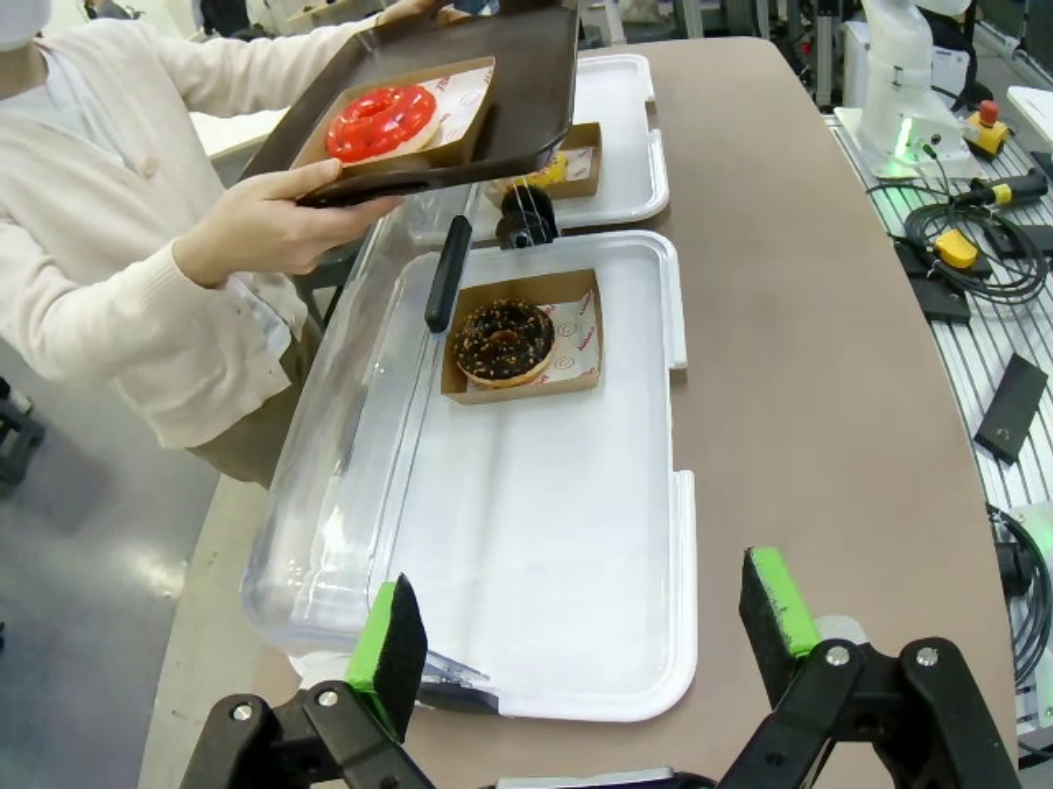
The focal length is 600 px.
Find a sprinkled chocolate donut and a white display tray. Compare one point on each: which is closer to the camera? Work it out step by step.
Sprinkled chocolate donut: at (502, 346), depth ≈ 53.1 cm
White display tray: at (612, 94), depth ≈ 80.6 cm
Compare the depths: 53.1 < 80.6
Closer to the camera: sprinkled chocolate donut
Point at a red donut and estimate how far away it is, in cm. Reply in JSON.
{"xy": [389, 122], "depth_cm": 38.8}
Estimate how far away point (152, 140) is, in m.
0.507
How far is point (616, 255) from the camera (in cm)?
58.8
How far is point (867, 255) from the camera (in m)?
0.537
